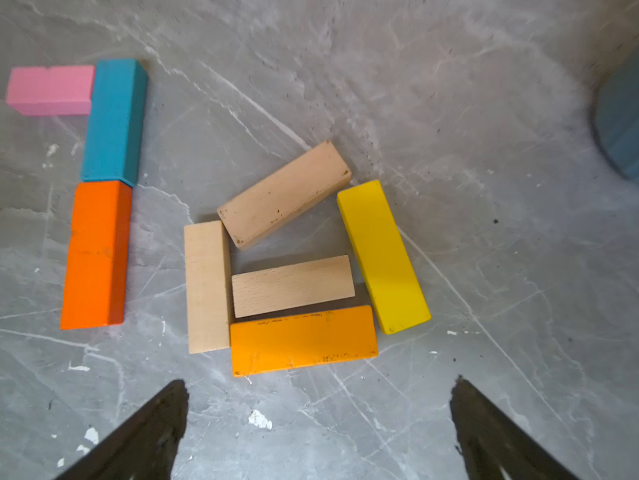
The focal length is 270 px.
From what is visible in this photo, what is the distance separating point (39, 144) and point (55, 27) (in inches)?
4.10

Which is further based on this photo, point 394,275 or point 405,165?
point 405,165

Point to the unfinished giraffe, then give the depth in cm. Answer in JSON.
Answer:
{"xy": [114, 120], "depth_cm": 19.3}

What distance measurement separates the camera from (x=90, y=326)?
0.535 feet

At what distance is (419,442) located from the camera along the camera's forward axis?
168mm

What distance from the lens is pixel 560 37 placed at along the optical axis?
0.243 m

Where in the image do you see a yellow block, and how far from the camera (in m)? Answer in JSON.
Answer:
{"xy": [382, 256], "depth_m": 0.179}

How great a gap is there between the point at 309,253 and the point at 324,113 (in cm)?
10.7

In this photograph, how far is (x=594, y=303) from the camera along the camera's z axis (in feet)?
0.626

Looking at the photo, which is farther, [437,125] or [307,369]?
[437,125]

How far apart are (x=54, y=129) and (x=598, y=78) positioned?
17.70 inches

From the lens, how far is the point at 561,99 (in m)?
0.228

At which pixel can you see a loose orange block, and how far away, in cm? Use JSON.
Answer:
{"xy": [303, 341], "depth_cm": 16.7}

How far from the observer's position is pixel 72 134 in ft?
0.685

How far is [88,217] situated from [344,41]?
9.27 inches

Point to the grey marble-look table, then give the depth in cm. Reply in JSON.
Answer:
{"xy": [503, 125], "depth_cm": 22.0}

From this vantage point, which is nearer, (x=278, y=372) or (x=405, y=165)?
(x=278, y=372)

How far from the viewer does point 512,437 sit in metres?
0.070

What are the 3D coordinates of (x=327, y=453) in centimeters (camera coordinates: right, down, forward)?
(0.5, 12.2, 16.5)

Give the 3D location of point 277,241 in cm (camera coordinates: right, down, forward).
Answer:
(-3.0, 0.1, 19.6)

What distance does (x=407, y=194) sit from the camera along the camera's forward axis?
0.205 meters
